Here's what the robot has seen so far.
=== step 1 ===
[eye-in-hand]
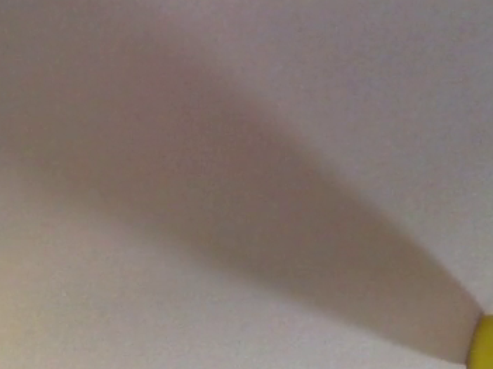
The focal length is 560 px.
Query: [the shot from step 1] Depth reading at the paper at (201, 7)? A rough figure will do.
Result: ~73 mm.
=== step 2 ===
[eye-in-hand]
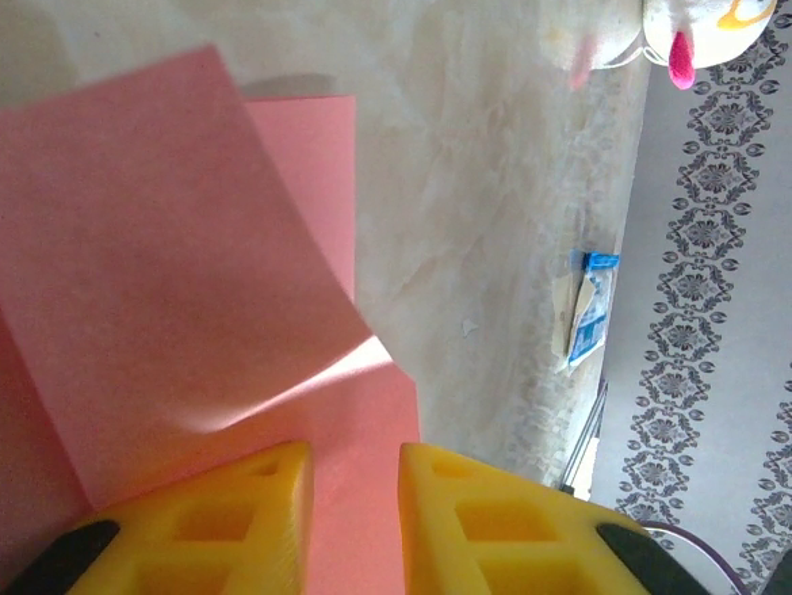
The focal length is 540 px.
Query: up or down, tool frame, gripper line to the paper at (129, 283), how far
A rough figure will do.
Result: 43 mm up.
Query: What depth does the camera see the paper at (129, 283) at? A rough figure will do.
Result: ~64 mm.
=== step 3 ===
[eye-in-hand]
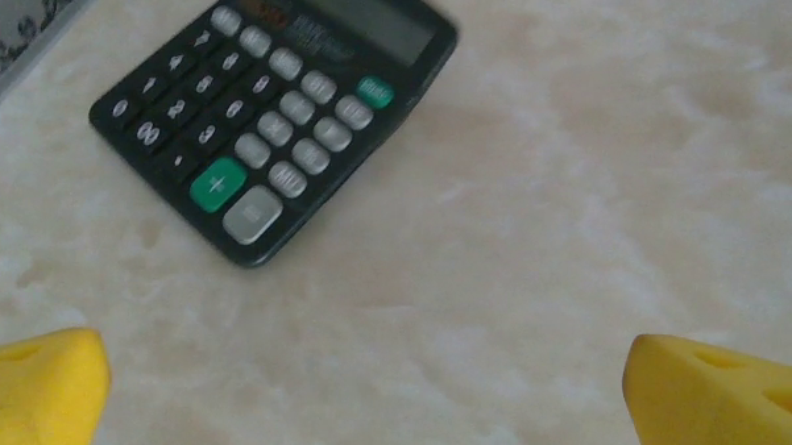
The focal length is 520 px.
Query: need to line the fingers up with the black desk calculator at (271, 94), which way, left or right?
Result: Left.
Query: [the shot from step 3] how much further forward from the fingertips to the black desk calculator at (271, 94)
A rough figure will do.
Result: ~160 mm.
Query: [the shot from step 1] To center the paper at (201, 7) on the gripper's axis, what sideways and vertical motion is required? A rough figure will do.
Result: 0 mm right, 55 mm up.
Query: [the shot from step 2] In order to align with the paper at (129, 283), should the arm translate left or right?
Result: Left.
